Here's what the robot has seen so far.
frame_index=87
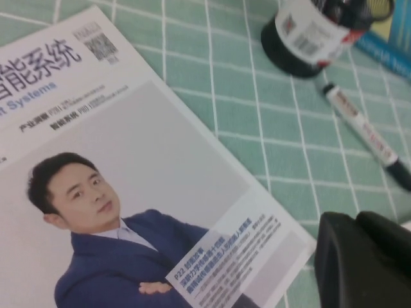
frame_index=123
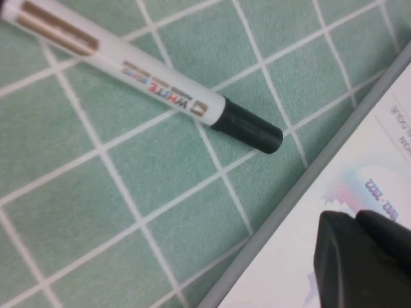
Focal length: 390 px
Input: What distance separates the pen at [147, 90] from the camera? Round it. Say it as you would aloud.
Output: Seventeen centimetres.
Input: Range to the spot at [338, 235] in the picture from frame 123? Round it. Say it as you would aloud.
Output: Ten centimetres.
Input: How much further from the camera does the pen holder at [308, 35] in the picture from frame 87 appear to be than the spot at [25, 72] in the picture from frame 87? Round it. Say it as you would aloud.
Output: Seven centimetres.
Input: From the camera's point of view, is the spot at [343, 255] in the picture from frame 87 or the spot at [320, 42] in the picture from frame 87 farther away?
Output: The spot at [320, 42] in the picture from frame 87.
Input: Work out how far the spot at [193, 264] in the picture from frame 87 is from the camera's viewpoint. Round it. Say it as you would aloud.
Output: Twenty-eight centimetres.
